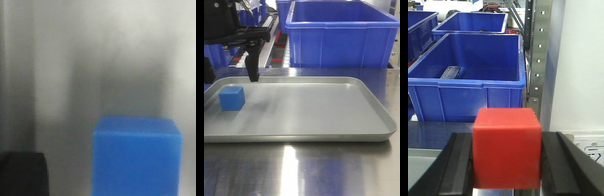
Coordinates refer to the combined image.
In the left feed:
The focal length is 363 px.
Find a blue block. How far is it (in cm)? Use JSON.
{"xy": [137, 168], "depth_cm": 13.6}
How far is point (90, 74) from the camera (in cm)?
16.5
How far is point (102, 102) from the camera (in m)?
0.167
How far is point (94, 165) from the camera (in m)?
0.135
